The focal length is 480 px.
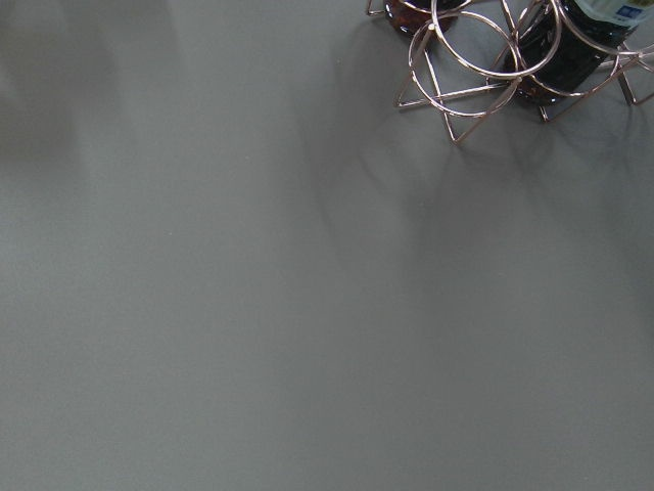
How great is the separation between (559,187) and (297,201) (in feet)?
0.76

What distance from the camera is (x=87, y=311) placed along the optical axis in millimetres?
364

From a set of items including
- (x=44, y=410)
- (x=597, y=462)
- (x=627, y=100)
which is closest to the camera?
(x=44, y=410)

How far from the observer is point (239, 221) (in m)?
0.39

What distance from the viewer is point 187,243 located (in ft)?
1.25

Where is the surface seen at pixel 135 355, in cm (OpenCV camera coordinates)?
(-14.6, 8.1, 36.1)

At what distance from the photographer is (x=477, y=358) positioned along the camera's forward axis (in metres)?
0.39

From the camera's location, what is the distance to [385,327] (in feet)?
1.26

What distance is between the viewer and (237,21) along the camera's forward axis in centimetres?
41.7

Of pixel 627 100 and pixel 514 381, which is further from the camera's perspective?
pixel 627 100

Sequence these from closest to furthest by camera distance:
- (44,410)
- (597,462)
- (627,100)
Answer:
(44,410), (597,462), (627,100)

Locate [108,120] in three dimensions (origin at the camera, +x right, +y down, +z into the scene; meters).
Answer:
(-0.180, -0.105, 0.391)

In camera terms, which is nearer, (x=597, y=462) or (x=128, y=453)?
(x=128, y=453)

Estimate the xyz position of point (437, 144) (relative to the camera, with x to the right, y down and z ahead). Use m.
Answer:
(0.096, -0.090, 0.416)

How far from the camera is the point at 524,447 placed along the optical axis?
1.238 feet

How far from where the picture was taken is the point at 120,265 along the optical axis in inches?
14.64

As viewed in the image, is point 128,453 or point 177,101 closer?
point 128,453

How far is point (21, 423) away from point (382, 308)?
283 mm

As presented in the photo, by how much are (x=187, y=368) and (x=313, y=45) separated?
292mm

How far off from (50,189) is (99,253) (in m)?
0.07

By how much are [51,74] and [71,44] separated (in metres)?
0.03

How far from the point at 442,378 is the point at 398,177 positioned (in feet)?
0.56

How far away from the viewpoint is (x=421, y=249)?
398mm
